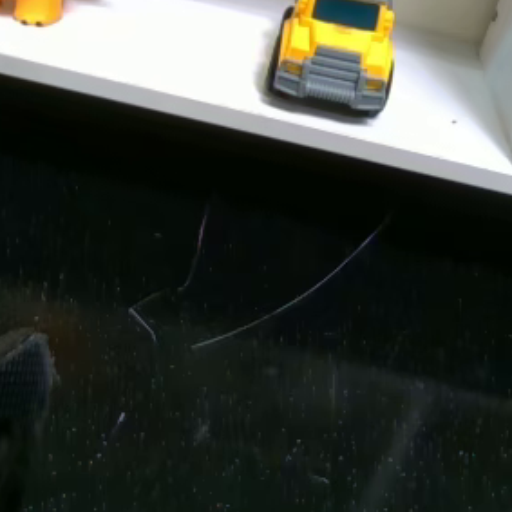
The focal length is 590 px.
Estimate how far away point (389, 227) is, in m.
0.397
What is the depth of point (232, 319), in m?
0.304
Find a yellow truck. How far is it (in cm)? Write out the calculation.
Position in the image: (331, 66)
Endpoints: (287, 13), (391, 37)
Size in pixels = √((391 - 287)² + (37 - 13)²) = 107 px
Actual size ≈ 5.4 cm
Distance = focal length × actual size / size in pixels = 590 × 5.4 / 107 = 29.8 cm
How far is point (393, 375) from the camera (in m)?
0.294
